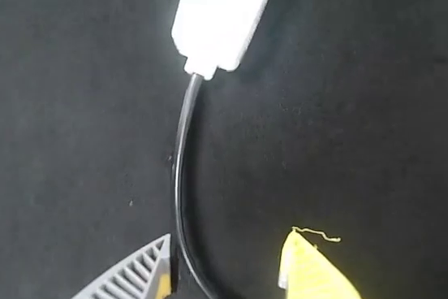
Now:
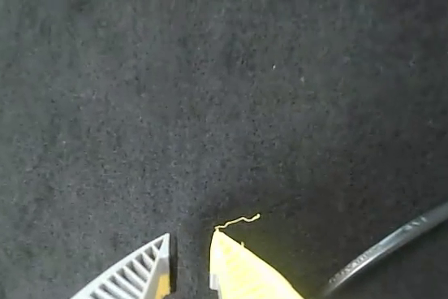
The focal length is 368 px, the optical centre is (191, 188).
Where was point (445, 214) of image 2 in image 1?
out of view
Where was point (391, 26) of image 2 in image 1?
out of view
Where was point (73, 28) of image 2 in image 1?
out of view
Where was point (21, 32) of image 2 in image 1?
out of view
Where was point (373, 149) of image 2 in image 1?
out of view
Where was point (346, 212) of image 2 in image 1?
out of view
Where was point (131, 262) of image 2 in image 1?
on the gripper
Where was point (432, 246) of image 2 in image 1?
out of view
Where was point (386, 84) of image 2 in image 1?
out of view
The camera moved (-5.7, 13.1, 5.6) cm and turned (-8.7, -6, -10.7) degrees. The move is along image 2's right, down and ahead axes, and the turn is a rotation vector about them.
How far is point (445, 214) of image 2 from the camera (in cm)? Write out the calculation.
Match in image 1: out of view, so can't triangulate
Depth ≈ 11.5 cm
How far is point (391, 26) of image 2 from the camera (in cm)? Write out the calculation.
Match in image 1: out of view, so can't triangulate
Depth ≈ 11.2 cm
